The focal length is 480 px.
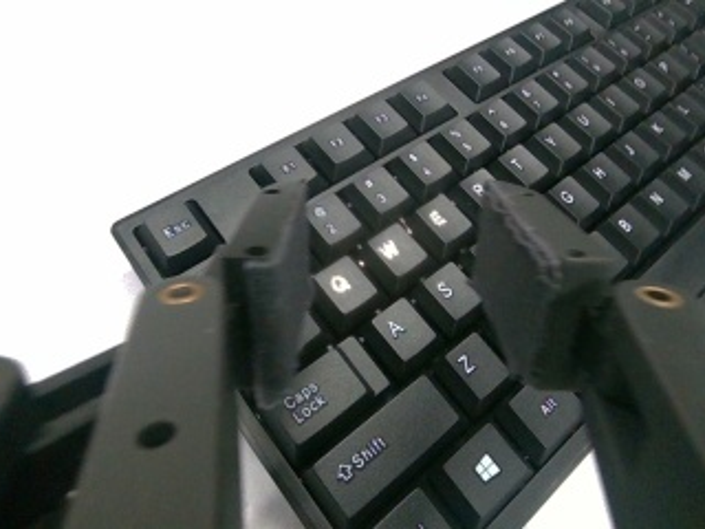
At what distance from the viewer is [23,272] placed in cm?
14.2

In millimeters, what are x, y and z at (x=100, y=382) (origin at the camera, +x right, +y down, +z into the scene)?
(-38, 18, 72)

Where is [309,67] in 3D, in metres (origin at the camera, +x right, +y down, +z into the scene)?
(-0.018, -0.082, 0.199)

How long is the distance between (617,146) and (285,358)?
14.6 centimetres

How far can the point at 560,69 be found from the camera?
18.2 centimetres

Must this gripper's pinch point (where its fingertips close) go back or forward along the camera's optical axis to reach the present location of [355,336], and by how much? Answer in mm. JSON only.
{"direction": "forward", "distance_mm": 20}

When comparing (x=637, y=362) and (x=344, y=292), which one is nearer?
(x=637, y=362)

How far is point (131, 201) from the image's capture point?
0.517 ft

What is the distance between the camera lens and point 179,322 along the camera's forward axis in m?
0.07

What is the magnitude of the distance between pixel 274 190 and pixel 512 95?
0.11 m

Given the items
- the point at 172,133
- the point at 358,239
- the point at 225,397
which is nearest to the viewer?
the point at 225,397

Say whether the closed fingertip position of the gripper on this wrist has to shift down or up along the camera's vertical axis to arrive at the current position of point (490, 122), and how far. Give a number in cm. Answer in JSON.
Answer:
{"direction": "up", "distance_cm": 4.5}

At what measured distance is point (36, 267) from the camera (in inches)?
5.65

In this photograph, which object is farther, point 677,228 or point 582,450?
point 677,228

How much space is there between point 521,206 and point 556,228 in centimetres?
1.1

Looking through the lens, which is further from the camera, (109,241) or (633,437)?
(109,241)

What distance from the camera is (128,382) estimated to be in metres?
0.06

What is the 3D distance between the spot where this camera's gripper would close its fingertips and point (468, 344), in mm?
40

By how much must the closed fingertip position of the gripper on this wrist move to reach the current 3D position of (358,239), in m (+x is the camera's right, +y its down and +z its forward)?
(-0.005, -0.003, 0.032)

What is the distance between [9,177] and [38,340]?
0.06 meters

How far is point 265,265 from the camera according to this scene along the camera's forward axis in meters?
0.08

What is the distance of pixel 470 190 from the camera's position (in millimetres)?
150

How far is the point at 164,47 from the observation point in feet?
0.64

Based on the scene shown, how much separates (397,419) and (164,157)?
119mm

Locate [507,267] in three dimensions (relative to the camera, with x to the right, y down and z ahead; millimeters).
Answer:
(31, 1, 93)

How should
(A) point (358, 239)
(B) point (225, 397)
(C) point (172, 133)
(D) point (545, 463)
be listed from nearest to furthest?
(B) point (225, 397) < (D) point (545, 463) < (A) point (358, 239) < (C) point (172, 133)
